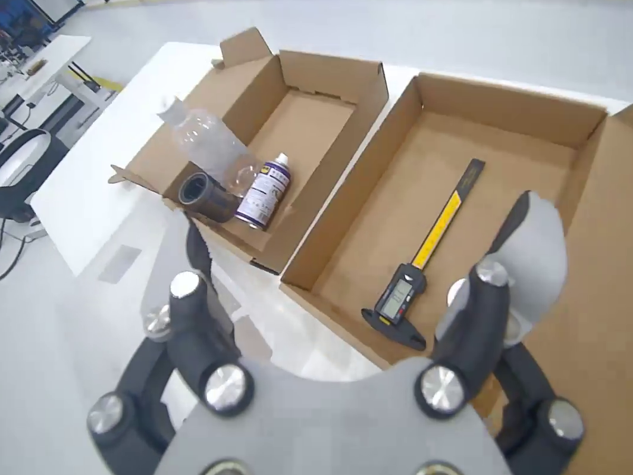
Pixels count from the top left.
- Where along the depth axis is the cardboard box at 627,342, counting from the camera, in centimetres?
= 20.1
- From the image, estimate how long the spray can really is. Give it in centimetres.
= 11.3
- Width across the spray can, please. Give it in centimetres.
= 4.4
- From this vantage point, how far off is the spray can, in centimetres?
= 39.4
